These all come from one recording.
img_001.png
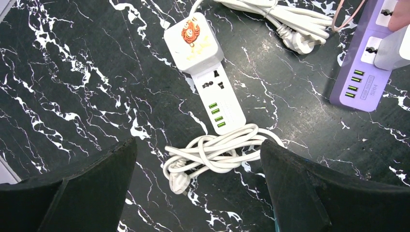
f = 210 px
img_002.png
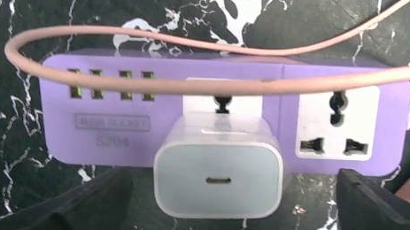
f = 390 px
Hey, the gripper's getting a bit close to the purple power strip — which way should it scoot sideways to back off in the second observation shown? right
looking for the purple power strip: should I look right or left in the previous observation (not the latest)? right
